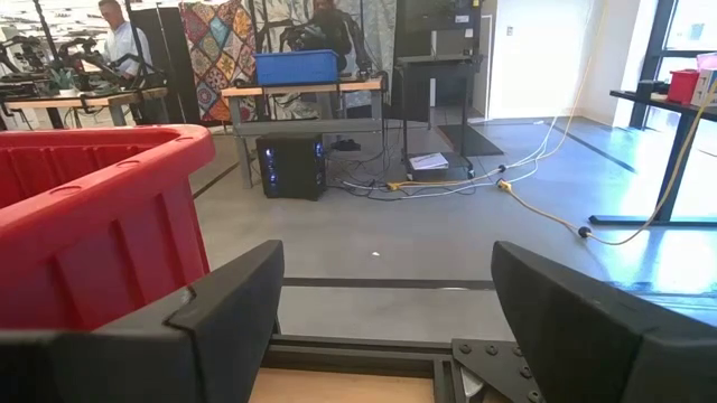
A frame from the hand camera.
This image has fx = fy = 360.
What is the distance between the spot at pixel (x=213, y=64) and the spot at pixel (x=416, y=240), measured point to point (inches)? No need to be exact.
170

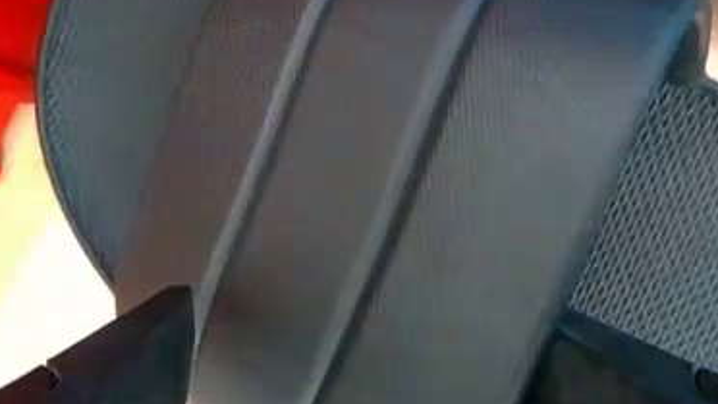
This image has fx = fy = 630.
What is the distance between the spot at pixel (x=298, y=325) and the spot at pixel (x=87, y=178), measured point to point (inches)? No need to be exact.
3

